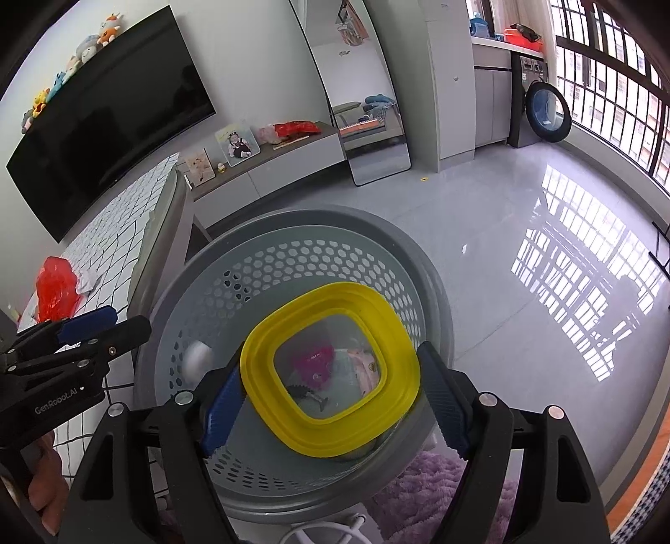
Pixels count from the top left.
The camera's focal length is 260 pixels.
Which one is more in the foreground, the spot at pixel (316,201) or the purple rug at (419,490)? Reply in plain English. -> The purple rug at (419,490) sits closer.
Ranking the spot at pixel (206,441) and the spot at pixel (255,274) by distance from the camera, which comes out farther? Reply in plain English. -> The spot at pixel (255,274) is more distant.
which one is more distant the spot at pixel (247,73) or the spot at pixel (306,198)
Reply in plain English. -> The spot at pixel (306,198) sits farther back.
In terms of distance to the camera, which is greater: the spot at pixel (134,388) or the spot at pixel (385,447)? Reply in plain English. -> The spot at pixel (134,388) is more distant.
